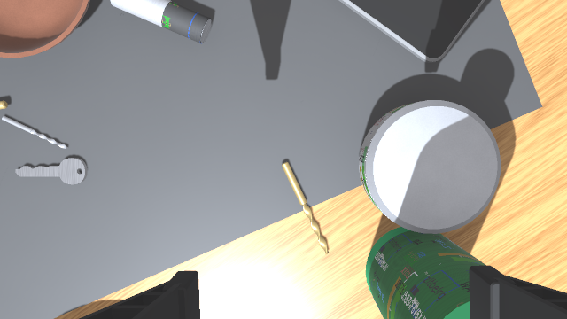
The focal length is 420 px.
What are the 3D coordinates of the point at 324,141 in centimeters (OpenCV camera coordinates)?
(2.9, -1.3, 29.7)

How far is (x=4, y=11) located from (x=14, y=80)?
0.05 m

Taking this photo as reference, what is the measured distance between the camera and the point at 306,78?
294 millimetres

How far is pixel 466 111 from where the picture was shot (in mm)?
261

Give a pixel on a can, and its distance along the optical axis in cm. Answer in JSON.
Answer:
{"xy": [430, 166], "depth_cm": 26.2}

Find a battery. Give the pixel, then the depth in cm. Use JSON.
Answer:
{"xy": [169, 17], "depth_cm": 27.5}

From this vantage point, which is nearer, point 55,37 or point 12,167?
point 55,37

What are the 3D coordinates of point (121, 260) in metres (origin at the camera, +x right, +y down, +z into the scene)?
(-0.117, 0.073, 0.305)

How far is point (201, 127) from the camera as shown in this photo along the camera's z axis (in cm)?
29.7

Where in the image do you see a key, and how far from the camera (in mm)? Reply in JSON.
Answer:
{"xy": [63, 171], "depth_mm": 298}

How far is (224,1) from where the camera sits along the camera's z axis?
291 millimetres

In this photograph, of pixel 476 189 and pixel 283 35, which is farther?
pixel 283 35

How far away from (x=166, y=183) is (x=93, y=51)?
10.6 cm

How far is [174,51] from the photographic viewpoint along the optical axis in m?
0.29

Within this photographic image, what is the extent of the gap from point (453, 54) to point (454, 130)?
64mm

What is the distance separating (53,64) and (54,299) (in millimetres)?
170

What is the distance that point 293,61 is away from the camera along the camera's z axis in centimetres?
29.3

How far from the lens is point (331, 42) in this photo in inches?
11.49

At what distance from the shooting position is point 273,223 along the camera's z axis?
0.991ft
